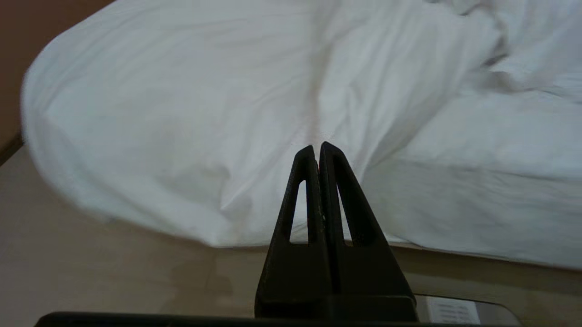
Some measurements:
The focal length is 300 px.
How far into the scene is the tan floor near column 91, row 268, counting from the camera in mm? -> About 870 mm.
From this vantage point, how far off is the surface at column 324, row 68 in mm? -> About 388 mm.
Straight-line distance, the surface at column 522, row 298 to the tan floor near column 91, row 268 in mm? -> About 1246 mm.
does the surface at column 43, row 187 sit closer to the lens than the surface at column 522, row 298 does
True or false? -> False.
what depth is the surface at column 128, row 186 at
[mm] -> About 448 mm.
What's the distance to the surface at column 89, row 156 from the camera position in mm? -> About 440 mm.
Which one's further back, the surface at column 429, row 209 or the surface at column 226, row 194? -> The surface at column 429, row 209.
